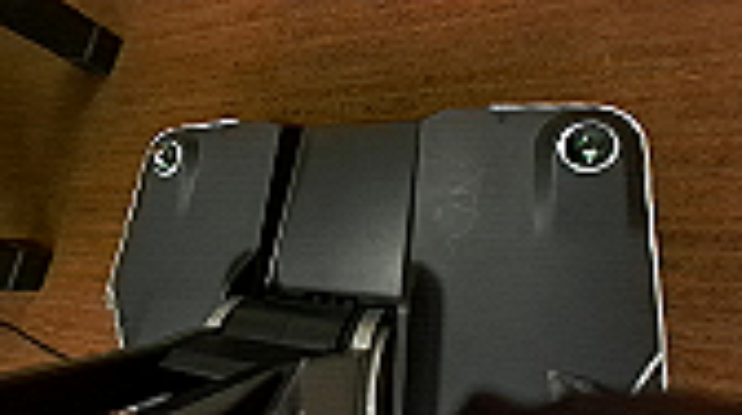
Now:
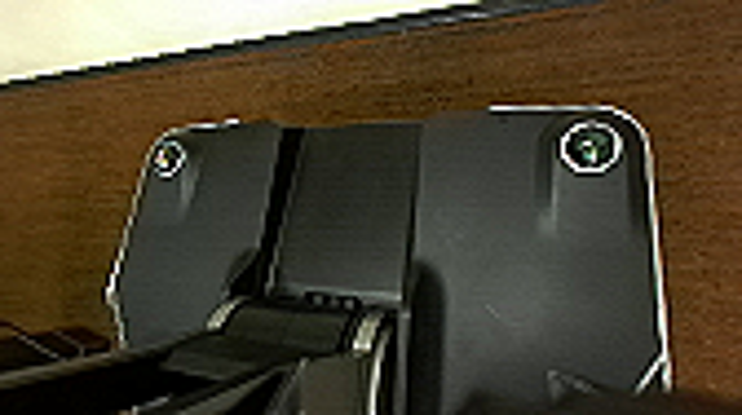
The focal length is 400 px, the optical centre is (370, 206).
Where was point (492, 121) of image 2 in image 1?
[492, 119]
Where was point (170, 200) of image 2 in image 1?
[169, 200]
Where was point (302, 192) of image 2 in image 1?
[301, 189]
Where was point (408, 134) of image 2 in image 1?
[408, 131]
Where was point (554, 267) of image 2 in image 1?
[552, 266]
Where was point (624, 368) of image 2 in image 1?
[621, 368]
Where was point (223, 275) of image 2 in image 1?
[222, 273]
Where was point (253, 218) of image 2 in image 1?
[253, 216]
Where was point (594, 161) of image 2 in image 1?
[591, 160]
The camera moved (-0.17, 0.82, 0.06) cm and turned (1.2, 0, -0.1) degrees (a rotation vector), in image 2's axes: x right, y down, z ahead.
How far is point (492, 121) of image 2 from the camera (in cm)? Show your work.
Match in image 1: (492, 119)
Lens distortion: small
Corrected for the turn = (492, 119) rotated by (-1.2, 0, 0.1) degrees = (492, 128)
Shift in y = 128 − 121 = 7 px, too small to triangulate
Depth by eye ≈ 44.7 cm
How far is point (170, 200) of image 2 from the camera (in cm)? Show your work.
Match in image 1: (169, 200)
Lens distortion: small
Corrected for the turn = (169, 200) rotated by (-1.2, 0, 0.1) degrees = (169, 208)
Shift in y = 208 − 200 = 8 px, too small to triangulate
Depth by eye ≈ 55.5 cm
